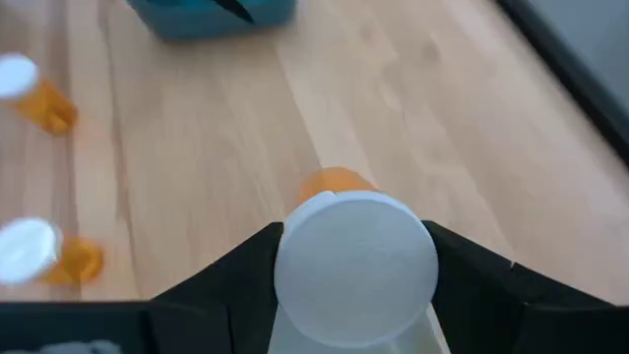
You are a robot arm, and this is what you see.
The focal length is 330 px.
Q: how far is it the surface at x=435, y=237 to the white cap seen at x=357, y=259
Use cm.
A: About 2.4cm
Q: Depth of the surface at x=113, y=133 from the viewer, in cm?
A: About 34.4cm
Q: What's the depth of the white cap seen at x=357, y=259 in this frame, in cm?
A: About 8.7cm
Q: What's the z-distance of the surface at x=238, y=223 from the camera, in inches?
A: About 12.0in
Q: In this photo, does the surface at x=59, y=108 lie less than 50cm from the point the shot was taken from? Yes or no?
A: Yes
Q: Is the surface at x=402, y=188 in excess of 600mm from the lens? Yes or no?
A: No
